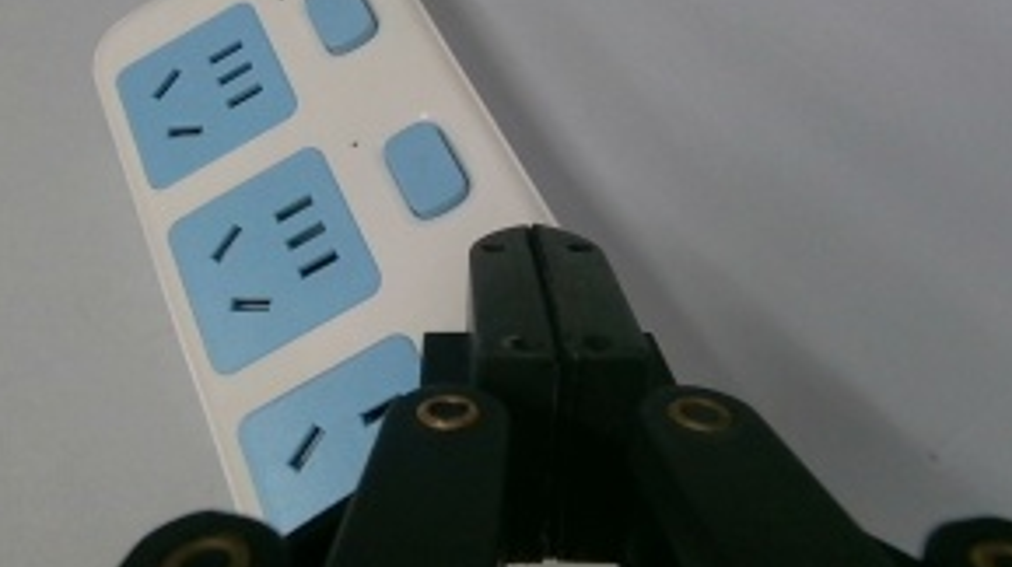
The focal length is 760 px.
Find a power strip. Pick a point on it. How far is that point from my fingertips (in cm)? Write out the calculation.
Where the fingertips would meet: at (510, 275), depth ≈ 11.2 cm
Power strip: at (320, 162), depth ≈ 14.4 cm
Forward = object depth - fingertip depth = 14.4 - 11.2 = 3.2 cm
Right of the fingertips ≈ -3.3 cm
Down from the fingertips ≈ -1.9 cm
Distance = sqrt(forward^2 + right^2 + down^2) = sqrt(3.2^2 + (-3.3)^2 + (-1.9)^2) = 5.0 cm
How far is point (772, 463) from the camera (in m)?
0.06
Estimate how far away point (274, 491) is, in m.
0.12
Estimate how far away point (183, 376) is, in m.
0.17
